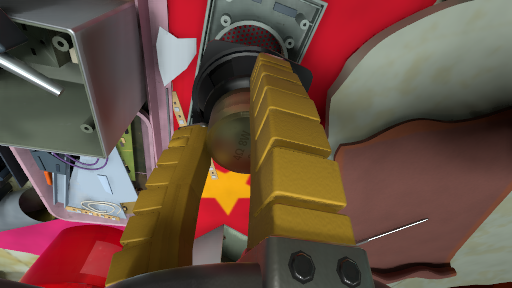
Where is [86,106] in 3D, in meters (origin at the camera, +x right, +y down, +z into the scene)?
(-0.153, -0.034, 0.208)

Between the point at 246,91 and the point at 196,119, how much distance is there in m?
0.060

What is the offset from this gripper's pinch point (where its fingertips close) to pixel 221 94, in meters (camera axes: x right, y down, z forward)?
(-0.016, -0.018, -0.007)

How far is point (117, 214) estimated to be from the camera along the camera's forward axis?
361 mm

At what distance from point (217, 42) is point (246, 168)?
7.6 centimetres

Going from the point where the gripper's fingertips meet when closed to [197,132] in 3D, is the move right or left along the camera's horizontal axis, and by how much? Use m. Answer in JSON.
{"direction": "left", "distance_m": 0.030}

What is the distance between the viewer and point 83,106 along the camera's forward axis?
207 millimetres

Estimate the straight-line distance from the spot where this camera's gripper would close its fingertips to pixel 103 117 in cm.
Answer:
10.1

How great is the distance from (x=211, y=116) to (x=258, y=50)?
5.0 centimetres

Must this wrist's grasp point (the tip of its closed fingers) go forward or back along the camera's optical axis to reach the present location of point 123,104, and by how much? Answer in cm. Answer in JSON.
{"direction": "forward", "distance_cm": 4.4}

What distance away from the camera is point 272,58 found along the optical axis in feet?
0.360

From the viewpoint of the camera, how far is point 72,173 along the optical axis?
305 millimetres

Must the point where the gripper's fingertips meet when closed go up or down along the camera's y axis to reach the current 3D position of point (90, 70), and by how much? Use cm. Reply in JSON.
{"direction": "up", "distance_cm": 3.2}

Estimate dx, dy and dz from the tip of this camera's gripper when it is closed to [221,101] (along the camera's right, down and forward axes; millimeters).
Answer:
(-15, -13, -13)

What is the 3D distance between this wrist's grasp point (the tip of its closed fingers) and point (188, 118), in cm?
13.5

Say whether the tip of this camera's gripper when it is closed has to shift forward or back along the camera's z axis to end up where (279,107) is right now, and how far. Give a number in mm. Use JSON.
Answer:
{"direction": "back", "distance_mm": 74}

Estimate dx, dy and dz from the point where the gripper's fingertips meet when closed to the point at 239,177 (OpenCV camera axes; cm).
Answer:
(-2.0, 6.0, 19.9)

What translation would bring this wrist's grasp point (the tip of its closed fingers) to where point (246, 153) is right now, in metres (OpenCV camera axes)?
(-0.001, 0.016, -0.011)

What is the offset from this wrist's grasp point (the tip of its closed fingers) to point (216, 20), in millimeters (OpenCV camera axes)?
(-30, -97, 58)

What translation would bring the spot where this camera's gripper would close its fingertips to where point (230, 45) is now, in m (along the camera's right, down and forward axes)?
(-0.011, -0.048, -0.005)
